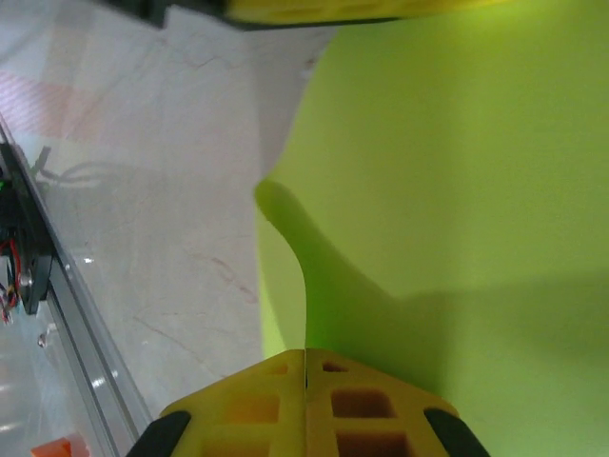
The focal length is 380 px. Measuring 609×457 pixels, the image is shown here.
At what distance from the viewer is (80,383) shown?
9.28 inches

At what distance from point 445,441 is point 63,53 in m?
0.310

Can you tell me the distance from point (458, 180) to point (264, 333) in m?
0.073

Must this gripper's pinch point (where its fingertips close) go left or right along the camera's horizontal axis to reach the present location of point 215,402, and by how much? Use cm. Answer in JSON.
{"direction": "left", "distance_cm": 1.7}

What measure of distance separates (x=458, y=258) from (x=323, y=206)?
3.7 cm

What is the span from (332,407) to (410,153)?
0.055 meters

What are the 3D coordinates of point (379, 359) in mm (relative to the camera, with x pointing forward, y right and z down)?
(88, 19, 31)

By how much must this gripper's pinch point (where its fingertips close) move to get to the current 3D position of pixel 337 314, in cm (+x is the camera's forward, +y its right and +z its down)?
(0.3, 0.8, -1.3)

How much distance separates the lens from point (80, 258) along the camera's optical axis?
233 millimetres

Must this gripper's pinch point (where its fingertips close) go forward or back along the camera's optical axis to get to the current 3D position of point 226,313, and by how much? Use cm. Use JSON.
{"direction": "forward", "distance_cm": 3.6}

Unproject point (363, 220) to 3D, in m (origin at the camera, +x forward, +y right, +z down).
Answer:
(0.090, 0.015, -0.002)

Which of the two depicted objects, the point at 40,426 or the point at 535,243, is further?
the point at 40,426

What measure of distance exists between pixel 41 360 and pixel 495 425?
0.342m

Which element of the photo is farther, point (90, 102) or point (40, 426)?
point (40, 426)

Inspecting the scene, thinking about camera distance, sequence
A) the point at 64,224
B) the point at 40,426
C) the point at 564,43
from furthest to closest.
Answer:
the point at 40,426
the point at 64,224
the point at 564,43

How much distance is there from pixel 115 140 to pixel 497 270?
0.189 meters

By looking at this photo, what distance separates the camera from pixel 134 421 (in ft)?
0.596

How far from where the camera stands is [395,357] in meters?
0.085

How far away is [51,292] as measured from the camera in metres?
0.279

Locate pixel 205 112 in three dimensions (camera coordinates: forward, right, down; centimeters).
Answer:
(13.6, -3.5, -4.3)

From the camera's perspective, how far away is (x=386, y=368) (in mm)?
87

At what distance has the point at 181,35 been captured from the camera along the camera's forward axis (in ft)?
0.483

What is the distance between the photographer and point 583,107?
61mm

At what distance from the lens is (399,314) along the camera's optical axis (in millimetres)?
85

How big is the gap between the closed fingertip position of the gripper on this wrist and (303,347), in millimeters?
12

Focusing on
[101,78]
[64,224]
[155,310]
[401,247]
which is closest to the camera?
[401,247]

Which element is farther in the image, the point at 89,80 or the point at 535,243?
the point at 89,80
